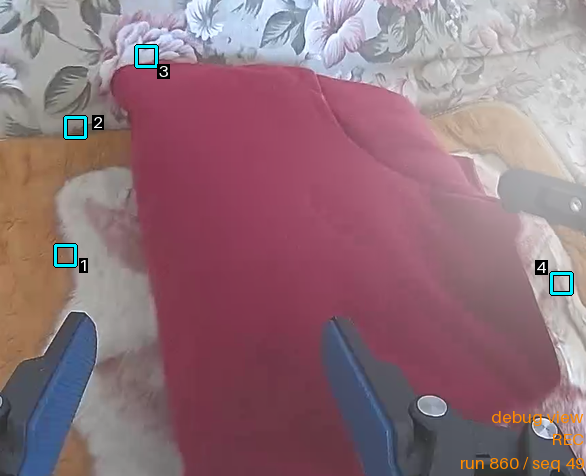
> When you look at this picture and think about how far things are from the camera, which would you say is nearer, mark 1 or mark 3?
mark 1
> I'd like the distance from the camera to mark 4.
30 centimetres
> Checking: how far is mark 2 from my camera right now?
27 centimetres
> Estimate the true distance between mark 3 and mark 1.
15 centimetres
